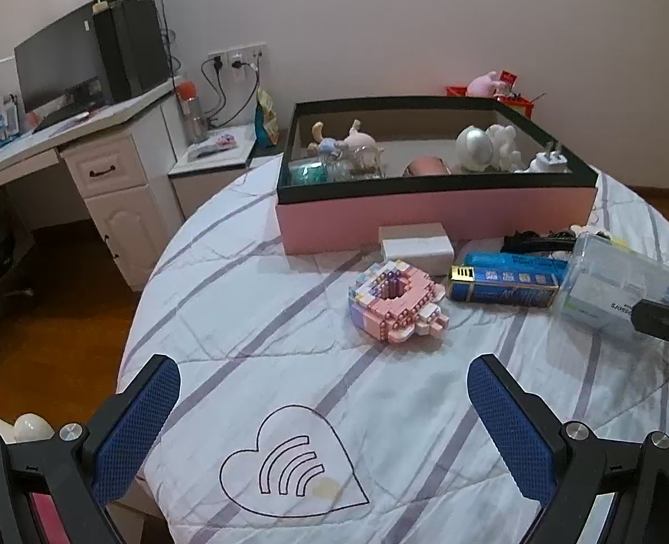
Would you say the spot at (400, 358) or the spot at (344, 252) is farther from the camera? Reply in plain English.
The more distant is the spot at (344, 252).

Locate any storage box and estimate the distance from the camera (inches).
(436, 212), 9.7 in

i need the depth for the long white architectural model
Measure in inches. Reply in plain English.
The camera can't see the long white architectural model from here.

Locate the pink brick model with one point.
(397, 301)

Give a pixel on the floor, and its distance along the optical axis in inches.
(62, 337), 43.7 in

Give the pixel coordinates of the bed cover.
(273, 337)

